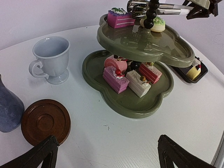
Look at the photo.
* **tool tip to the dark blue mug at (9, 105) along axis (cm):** 7.5
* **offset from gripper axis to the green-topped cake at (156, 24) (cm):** 11.6 to the right; 10.9 up
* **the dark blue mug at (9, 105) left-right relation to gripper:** left
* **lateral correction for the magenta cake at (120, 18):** right
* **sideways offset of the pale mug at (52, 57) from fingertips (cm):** 10.9 to the left
